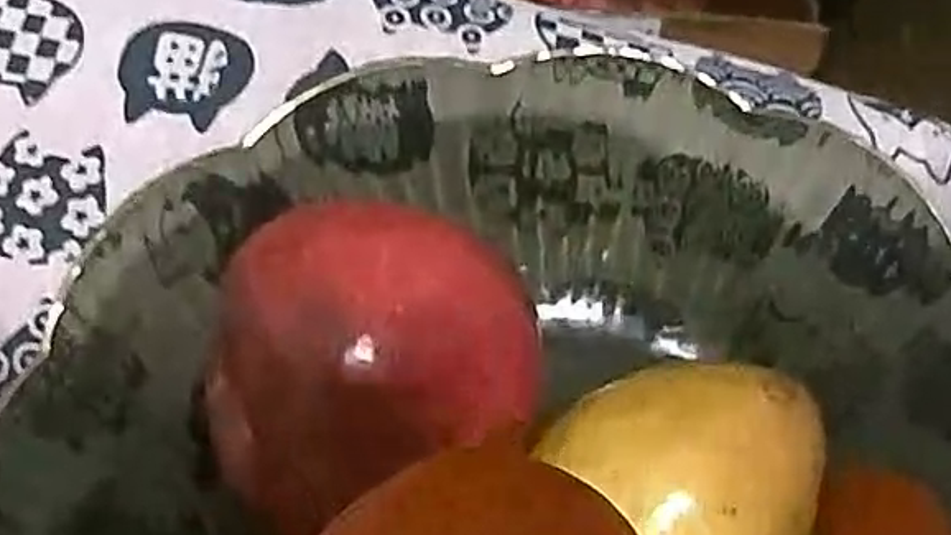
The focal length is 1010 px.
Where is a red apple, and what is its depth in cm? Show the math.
Location: (377, 331)
Opposite edges: (209, 432), (508, 259)
Apparent size = √((508 - 209)² + (432 - 259)²) = 345 px
Physical size ≈ 6.6 cm
Distance = focal length × physical size / apparent size = 1010 × 6.6 / 345 = 19.3 cm
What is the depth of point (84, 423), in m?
0.203
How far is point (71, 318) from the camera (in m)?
0.195
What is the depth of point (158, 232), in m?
0.217
